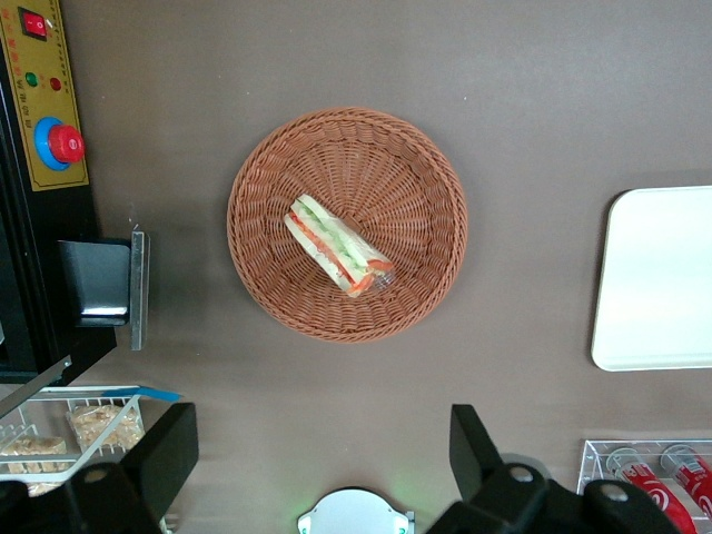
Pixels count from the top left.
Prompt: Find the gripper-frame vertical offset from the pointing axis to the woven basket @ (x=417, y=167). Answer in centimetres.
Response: up 11.9

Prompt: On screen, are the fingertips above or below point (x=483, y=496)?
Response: above

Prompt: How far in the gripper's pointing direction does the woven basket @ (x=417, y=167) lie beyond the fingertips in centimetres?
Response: 38.9

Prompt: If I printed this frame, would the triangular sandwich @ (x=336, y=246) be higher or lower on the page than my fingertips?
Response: higher

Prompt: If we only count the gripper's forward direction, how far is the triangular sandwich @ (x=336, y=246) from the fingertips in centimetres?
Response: 33.5

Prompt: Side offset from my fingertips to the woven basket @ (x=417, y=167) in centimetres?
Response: right 8.6

